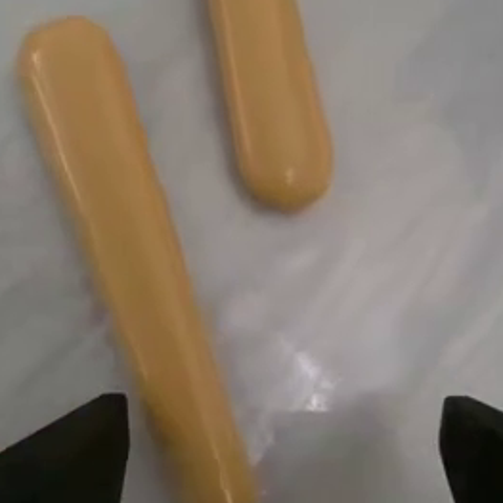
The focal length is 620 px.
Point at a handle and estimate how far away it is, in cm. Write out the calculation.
Pixel: (69, 64)
Edges: (95, 286), (183, 258)
Apparent size = √((183 - 95)² + (286 - 258)²) = 92 px
Real size ≈ 1.7 cm
Depth = focal length · real size / apparent size = 620 · 1.7 / 92 = 11.5 cm
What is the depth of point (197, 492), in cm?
11.1
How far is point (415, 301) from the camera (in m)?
0.136
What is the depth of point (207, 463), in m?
0.111
